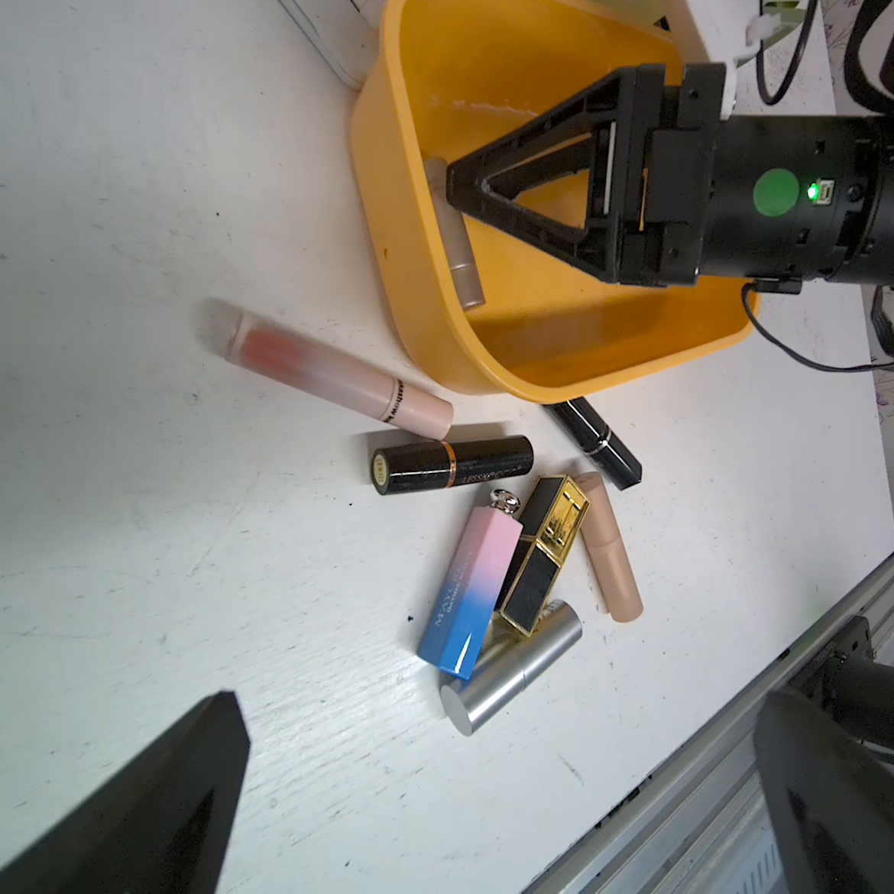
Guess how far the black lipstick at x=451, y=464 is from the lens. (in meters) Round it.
0.23 meters.
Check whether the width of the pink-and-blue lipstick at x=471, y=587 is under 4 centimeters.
Yes.
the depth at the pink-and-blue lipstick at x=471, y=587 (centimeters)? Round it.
23 centimeters.
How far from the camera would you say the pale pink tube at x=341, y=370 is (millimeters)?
203 millimeters.
